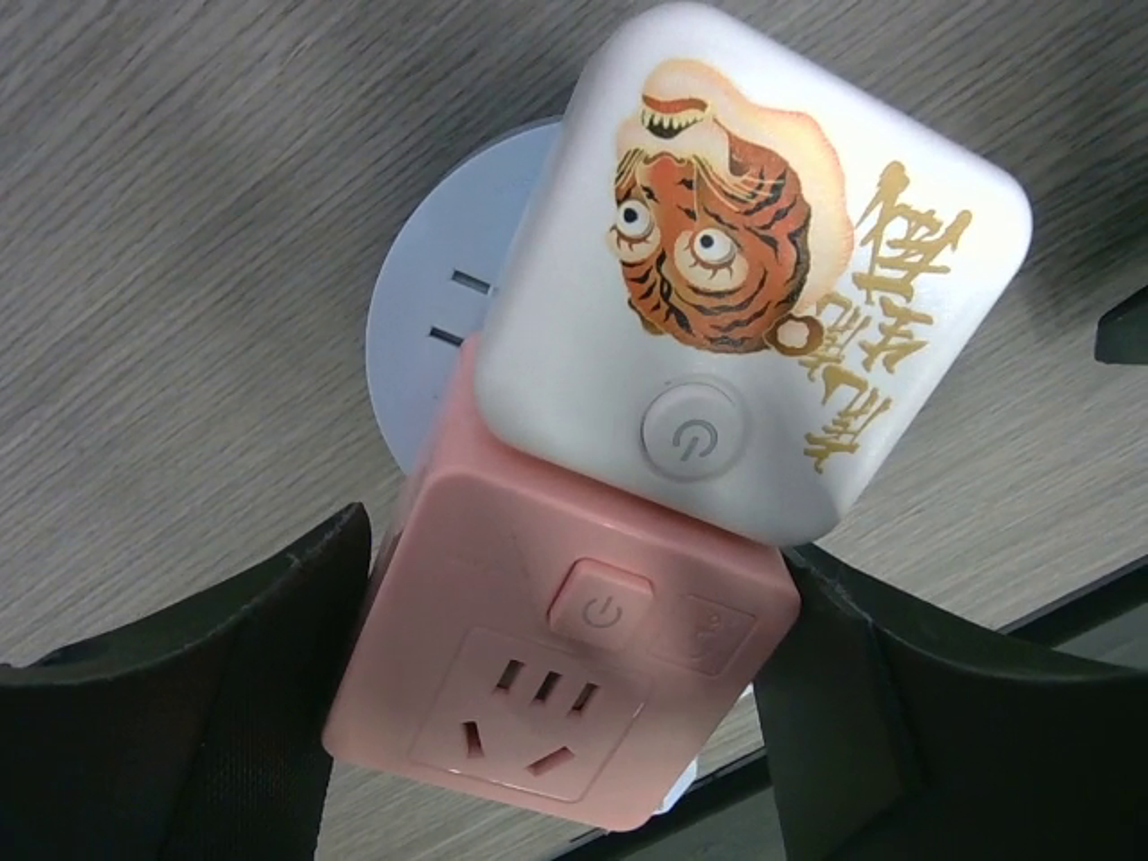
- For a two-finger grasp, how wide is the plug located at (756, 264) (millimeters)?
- 56 millimeters
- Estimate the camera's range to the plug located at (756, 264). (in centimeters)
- 8.1 centimeters
